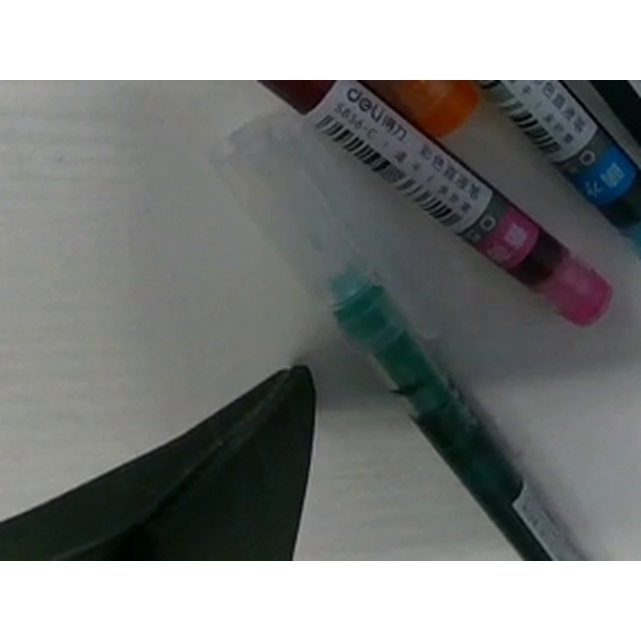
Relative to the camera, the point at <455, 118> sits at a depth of 12.2 cm.
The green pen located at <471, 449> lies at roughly 15.6 cm from the camera.
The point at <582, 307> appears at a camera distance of 14.1 cm.
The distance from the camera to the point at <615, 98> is 12.0 cm.
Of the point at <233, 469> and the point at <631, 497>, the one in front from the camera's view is the point at <233, 469>.
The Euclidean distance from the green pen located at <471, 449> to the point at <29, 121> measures 8.8 cm.
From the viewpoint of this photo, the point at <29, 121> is 13.1 cm away.
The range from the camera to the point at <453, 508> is 17.5 cm.
